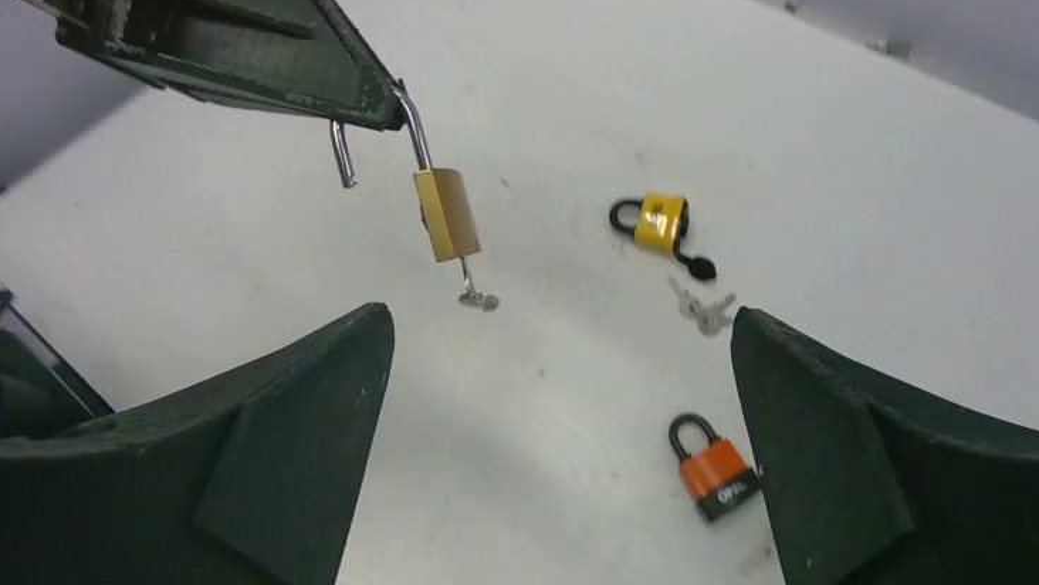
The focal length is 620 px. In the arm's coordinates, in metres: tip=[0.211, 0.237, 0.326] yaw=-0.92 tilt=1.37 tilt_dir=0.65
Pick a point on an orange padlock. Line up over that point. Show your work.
Orange padlock: pixel (721, 479)
Where the gripper would land: (583, 491)
Gap right in the image: about 0.095 m
Gap up in the image: about 0.004 m
Image right, in the arm's axes = (cos(yaw), sin(yaw)) = (cos(-0.92), sin(-0.92)) = (0.606, -0.796)
Image up, in the arm's axes = (-sin(yaw), cos(yaw)) = (0.796, 0.606)
Move = gap right * image right + gap up * image up = 0.095 * (0.606, -0.796) + 0.004 * (0.796, 0.606) = (0.061, -0.073) m
Goal = tip + move = (0.211, 0.237) + (0.061, -0.073) = (0.272, 0.164) m
Distance to move = sqrt(0.061^2 + (-0.073)^2) = 0.095 m
Lined up before the move (within 0.02 m)? 0.095 >= 0.02, so no
